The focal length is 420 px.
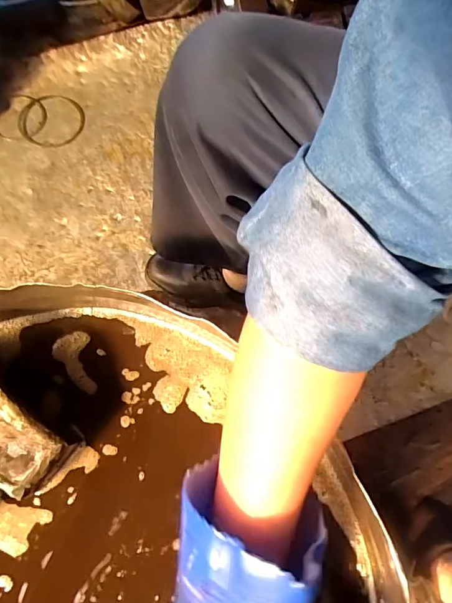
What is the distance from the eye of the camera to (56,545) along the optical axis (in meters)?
0.38

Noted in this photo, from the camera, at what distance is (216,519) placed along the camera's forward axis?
22.9 cm

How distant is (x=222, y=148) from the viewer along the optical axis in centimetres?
33.9

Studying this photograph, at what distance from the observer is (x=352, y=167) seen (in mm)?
168

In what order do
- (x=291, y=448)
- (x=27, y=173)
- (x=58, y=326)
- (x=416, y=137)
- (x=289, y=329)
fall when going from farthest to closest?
(x=27, y=173) > (x=58, y=326) > (x=291, y=448) > (x=289, y=329) > (x=416, y=137)

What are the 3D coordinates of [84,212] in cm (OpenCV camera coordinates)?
(-28.2, -17.8, 83.6)

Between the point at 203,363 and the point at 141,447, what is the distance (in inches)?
3.95

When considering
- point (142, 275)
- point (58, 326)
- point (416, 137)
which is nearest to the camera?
point (416, 137)

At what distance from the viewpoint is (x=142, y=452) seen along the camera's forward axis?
405mm

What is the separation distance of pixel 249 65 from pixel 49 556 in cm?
44.0

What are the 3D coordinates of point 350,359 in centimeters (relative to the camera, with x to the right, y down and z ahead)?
(6.1, 2.8, 20.5)

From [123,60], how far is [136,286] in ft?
1.72

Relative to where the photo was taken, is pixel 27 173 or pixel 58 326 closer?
pixel 58 326

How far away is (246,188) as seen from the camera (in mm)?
359

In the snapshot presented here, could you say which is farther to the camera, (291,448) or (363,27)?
(291,448)

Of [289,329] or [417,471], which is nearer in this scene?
[289,329]

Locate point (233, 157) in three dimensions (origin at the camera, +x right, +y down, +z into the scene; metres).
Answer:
(0.006, -0.118, 0.345)

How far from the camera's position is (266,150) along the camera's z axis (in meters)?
0.34

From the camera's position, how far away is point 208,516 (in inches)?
8.95

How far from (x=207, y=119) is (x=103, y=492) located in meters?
0.34

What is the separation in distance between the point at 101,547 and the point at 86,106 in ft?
2.83

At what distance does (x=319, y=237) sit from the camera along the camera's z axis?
0.18 meters

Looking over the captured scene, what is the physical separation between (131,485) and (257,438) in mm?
209
